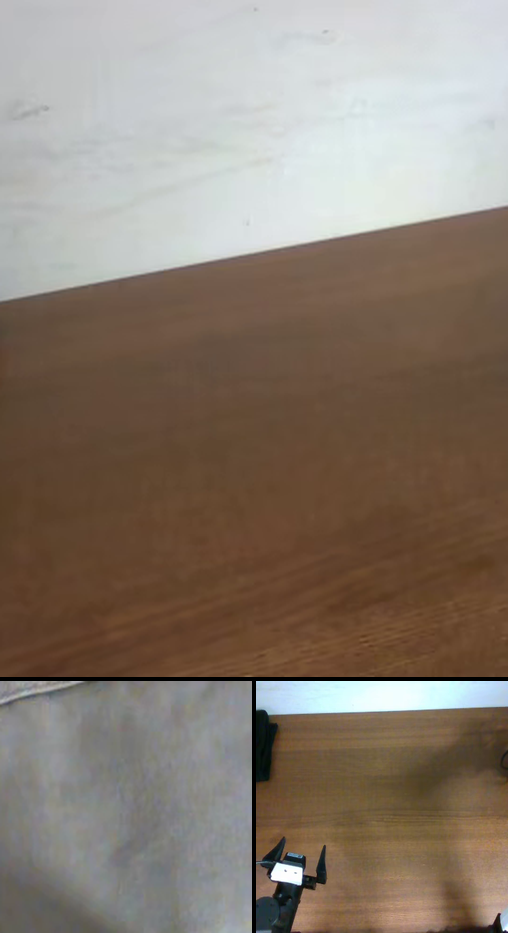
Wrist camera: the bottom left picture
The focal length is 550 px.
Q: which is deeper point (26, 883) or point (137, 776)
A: point (137, 776)
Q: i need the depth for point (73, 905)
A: 11.5 cm
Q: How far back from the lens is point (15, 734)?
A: 11.5 cm
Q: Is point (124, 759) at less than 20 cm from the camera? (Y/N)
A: Y
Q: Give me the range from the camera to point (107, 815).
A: 12.5 cm
